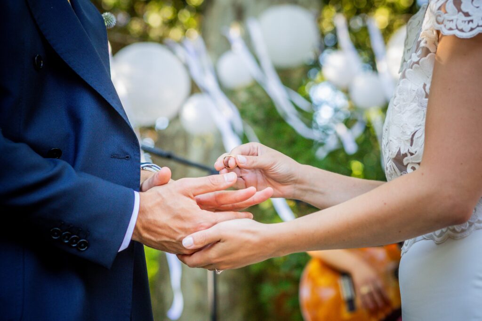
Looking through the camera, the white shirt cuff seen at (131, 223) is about 987 mm away.
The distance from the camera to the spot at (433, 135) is 944 mm.
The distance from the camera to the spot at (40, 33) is 986 mm.
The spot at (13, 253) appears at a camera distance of 932 mm.
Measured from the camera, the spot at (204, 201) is 1144 mm away.
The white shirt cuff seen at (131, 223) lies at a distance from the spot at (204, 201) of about 187 mm.
